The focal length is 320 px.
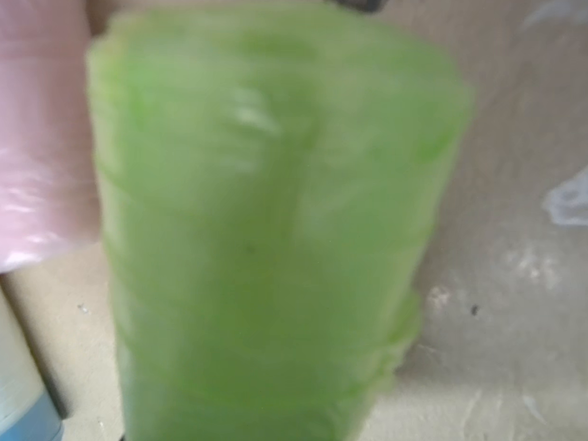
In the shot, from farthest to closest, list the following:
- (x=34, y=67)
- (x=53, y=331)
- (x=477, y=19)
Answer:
(x=53, y=331) → (x=477, y=19) → (x=34, y=67)

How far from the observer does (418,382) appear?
0.107 m

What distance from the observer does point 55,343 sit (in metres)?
0.129

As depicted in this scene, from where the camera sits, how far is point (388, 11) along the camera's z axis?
83 mm

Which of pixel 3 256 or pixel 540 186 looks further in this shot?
pixel 540 186

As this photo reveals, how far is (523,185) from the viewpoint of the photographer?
0.090 metres

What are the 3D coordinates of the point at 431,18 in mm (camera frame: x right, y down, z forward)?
(30, -43, 83)

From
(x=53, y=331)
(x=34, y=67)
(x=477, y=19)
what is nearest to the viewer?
(x=34, y=67)

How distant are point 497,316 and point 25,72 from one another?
13.0 centimetres

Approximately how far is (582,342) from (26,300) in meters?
0.195

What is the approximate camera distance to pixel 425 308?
0.331 ft

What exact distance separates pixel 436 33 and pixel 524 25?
0.016 m

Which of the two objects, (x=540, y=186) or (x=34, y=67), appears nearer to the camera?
(x=34, y=67)

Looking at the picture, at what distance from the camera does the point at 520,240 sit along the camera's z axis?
93 mm

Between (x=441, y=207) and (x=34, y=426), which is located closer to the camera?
(x=441, y=207)

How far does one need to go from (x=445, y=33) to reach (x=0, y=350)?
17.8 cm

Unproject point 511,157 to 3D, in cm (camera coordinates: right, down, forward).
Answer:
(5.0, -1.4, 8.9)

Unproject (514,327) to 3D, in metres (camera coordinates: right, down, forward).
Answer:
(0.057, 0.027, 0.099)

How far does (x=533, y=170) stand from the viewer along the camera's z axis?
0.089 meters

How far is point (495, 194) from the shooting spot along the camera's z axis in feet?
0.298

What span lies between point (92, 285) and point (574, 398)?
0.518ft

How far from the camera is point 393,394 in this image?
109mm
